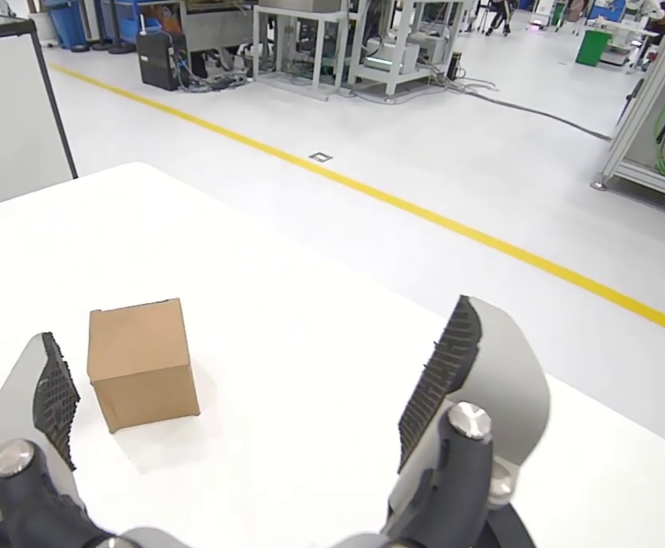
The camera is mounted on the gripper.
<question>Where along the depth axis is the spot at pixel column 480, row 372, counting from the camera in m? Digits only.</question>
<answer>0.09</answer>
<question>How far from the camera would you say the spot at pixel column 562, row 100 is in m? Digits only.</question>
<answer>4.31</answer>
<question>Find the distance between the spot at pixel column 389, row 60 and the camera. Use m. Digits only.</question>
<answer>3.77</answer>
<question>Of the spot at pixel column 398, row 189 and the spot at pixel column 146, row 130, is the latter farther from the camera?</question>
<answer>yes</answer>
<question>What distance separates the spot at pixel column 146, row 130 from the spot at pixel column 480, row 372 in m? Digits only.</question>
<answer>3.16</answer>
